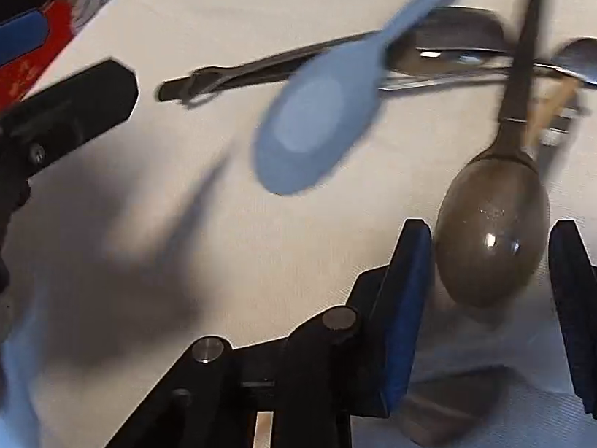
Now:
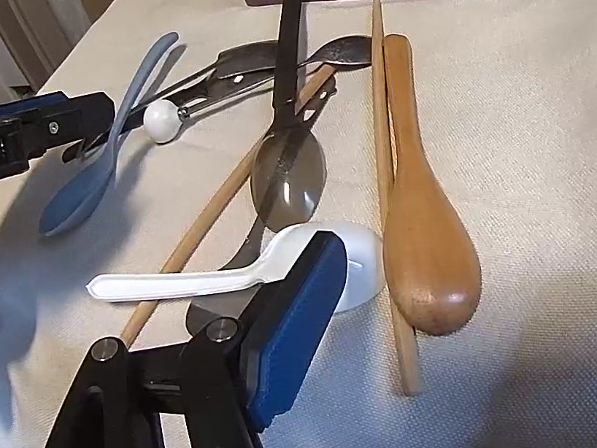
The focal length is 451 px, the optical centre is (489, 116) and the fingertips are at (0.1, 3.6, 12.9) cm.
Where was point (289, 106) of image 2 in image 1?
[519, 127]
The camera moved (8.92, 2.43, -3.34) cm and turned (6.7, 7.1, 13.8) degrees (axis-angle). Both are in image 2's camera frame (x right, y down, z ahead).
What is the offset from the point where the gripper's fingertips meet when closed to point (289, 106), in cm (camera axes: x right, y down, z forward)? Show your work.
Same point in image 1: (519, 127)
Lens distortion: too large to triangulate
Estimated depth ≈ 18.9 cm
Right of the camera ≈ -9.0 cm
Down from the camera ≈ -0.4 cm
Offset = (right, down, depth) − fingertips = (-9.0, -0.4, 18.9) − (0.1, 3.6, 12.9) = (-9.1, -4.0, 6.0) cm
Between the fingers? no
